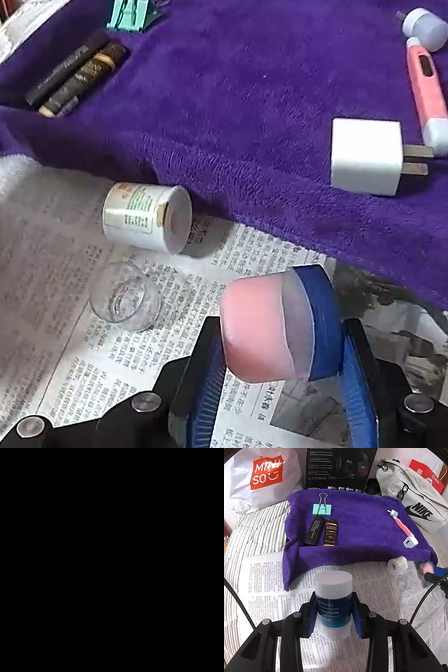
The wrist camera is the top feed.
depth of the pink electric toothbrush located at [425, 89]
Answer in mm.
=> 180 mm
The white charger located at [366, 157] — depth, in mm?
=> 150 mm
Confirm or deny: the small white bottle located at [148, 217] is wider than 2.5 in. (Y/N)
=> N
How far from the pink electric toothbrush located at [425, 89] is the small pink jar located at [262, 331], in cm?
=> 14.6 cm
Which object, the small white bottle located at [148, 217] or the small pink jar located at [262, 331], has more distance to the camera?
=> The small white bottle
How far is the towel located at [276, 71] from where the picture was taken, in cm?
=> 21.8 cm
